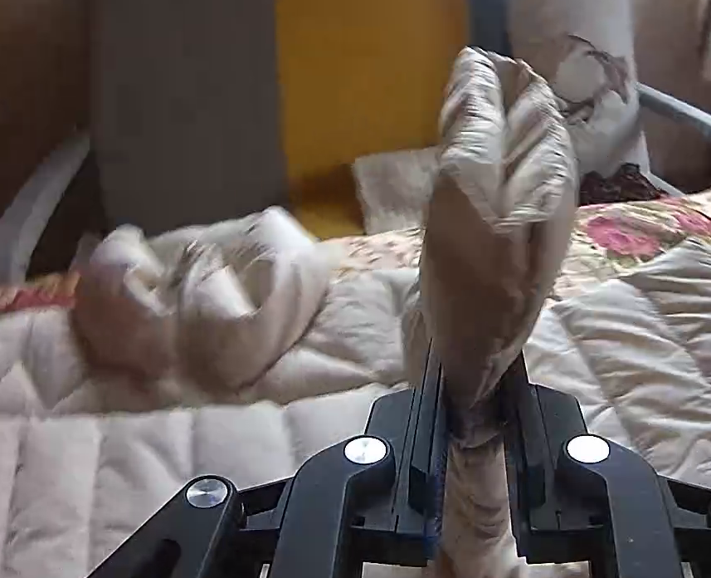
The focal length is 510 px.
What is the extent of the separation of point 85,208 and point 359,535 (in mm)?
1048

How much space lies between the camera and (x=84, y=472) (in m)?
0.199

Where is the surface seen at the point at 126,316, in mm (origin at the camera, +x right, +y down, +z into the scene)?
(-138, 19, 286)

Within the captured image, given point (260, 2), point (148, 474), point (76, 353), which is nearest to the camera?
point (148, 474)

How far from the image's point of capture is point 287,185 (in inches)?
39.15

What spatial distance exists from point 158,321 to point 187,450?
9.1 cm

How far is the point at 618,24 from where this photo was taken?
2.949ft

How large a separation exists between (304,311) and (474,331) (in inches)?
9.16

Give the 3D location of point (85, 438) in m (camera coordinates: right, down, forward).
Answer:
(-0.131, 0.071, 0.213)

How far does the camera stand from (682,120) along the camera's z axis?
0.888 meters

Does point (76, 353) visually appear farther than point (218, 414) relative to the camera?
Yes

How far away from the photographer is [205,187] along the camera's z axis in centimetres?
96.7

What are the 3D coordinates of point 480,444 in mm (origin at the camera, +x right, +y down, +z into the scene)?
(25, 33, 102)

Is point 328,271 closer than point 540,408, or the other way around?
point 540,408

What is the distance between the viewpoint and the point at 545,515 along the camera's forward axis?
6.6 cm

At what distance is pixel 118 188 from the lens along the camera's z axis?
93.9cm

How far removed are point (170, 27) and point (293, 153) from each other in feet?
1.154

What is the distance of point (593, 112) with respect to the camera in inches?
36.32

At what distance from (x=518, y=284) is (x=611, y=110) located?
3.476 ft

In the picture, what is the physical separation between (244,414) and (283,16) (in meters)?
0.849

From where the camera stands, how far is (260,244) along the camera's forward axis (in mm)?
332

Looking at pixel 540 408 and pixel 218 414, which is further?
pixel 218 414

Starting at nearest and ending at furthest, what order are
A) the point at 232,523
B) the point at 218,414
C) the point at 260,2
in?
the point at 232,523
the point at 218,414
the point at 260,2
